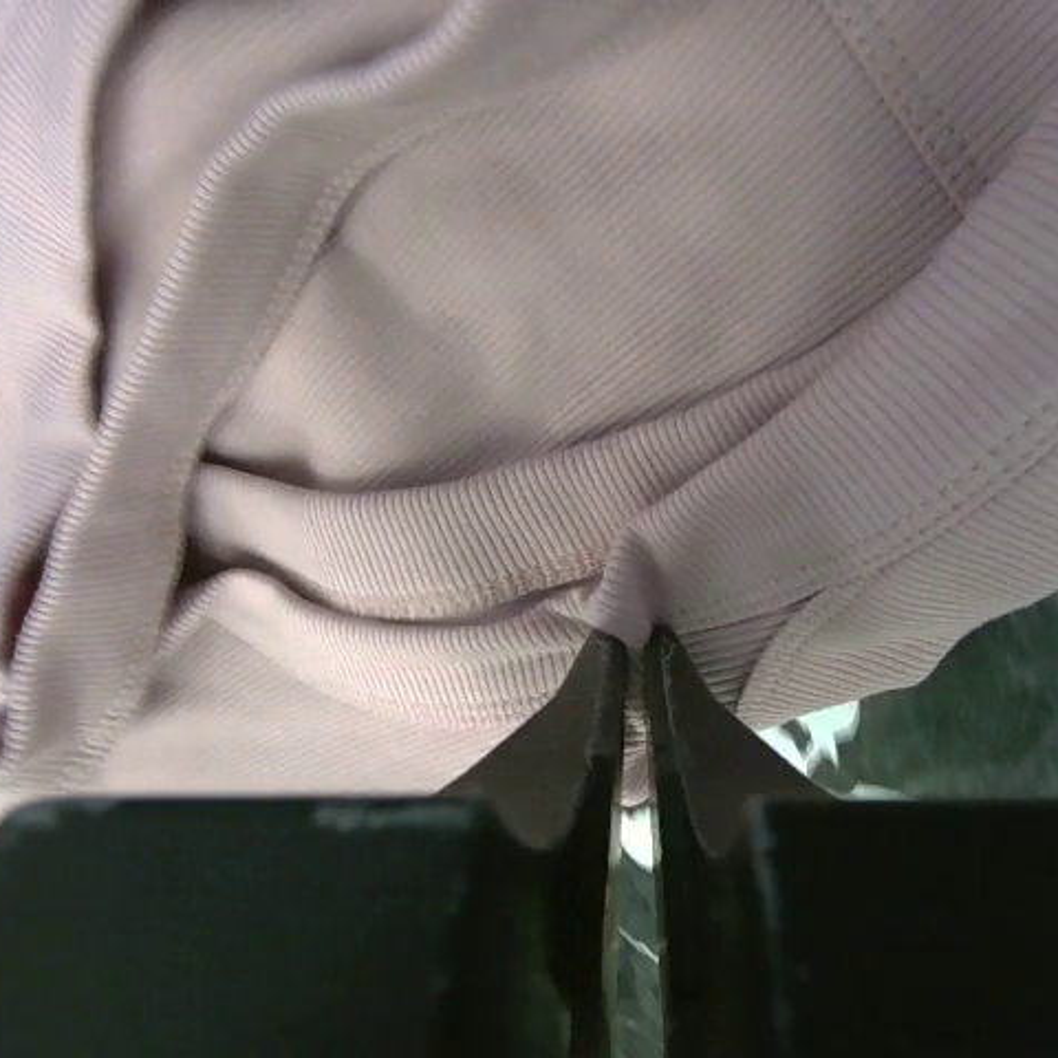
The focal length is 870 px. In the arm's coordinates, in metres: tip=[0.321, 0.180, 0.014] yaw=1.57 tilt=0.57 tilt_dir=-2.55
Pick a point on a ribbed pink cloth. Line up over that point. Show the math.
Ribbed pink cloth: at (801, 331)
Spot straight below the gripper: (635, 650)
Offset right in the picture ~ 0.024 m
Offset up in the picture ~ 0.054 m
Picture right, in the arm's axes = (cos(yaw), sin(yaw)) = (cos(1.57), sin(1.57)) = (0.001, 1.000)
Picture up, in the arm's axes = (-sin(yaw), cos(yaw)) = (-1.000, 0.001)
Move = offset right * picture right + offset up * picture up = 0.024 * (0.001, 1.000) + 0.054 * (-1.000, 0.001) = (-0.054, 0.024) m
New position = tip + move = (0.321, 0.180) + (-0.054, 0.024) = (0.267, 0.204) m
Length of the move = sqrt((-0.054)**2 + 0.024**2) = 0.059 m
Already lined up (within 0.02 m)? 0.059 >= 0.02, so no
